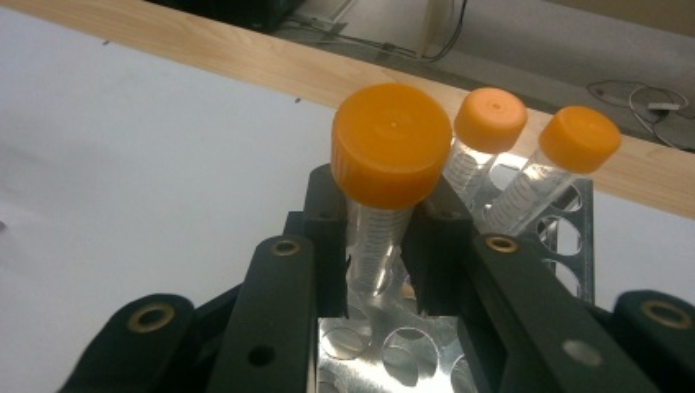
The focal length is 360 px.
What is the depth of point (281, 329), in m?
0.052
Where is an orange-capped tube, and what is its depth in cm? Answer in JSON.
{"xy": [581, 135], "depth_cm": 10.9}
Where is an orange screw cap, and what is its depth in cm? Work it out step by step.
Position in the image: (490, 118)
Edges: (475, 150), (504, 91)
Apparent size = √((504 - 475)² + (150 - 91)²) = 66 px
Real size ≈ 2.2 cm
Distance from the camera = focal length × real size / apparent size = 360 × 2.2 / 66 = 12.0 cm
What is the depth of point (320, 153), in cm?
26.7
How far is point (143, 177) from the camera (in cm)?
24.7
